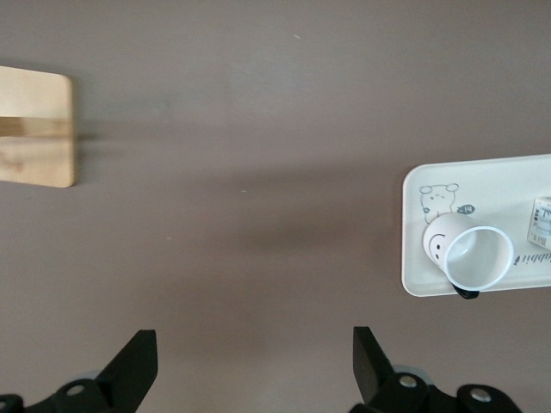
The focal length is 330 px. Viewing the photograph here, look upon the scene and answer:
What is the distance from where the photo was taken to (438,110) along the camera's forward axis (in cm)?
48.0

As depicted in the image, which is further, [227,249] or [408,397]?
[227,249]

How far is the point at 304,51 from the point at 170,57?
0.187 meters

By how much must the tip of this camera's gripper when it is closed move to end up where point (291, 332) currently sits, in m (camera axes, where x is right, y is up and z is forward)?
(0.033, -0.148, 0.408)

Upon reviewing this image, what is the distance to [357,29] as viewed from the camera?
45.2cm

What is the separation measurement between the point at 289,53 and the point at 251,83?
6.6 centimetres

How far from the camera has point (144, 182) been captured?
19.89 inches

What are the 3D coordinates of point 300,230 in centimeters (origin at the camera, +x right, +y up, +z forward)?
(3.4, -3.1, 52.5)

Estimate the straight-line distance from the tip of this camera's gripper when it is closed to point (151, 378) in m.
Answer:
0.051

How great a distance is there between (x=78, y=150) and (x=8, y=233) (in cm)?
18.6

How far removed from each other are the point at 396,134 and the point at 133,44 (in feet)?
1.287

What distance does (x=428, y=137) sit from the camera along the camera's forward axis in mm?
490

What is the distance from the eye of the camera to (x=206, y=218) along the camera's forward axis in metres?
0.519

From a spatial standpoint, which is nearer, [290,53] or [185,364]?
[290,53]

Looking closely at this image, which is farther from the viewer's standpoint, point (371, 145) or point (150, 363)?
point (371, 145)

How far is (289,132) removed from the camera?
48.7 centimetres

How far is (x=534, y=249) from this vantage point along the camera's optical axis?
536mm

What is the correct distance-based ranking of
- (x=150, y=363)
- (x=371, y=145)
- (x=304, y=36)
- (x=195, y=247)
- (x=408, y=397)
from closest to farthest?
(x=408, y=397)
(x=150, y=363)
(x=304, y=36)
(x=371, y=145)
(x=195, y=247)

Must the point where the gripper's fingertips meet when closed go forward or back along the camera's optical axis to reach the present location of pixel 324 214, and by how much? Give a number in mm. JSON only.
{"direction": "forward", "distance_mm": 355}

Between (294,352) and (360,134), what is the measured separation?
38.4cm

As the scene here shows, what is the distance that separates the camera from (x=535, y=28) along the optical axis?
1.487 ft

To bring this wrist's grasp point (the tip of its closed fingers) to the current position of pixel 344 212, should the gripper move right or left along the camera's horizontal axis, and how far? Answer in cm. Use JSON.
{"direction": "right", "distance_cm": 11.3}

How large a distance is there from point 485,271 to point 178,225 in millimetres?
491

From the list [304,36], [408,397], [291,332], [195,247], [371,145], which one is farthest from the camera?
[291,332]

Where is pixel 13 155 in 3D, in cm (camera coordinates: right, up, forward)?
(-39.1, 8.1, 48.7)

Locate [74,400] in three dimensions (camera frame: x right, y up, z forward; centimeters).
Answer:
(-6.0, -5.6, 9.8)

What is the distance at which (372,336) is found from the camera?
135 millimetres
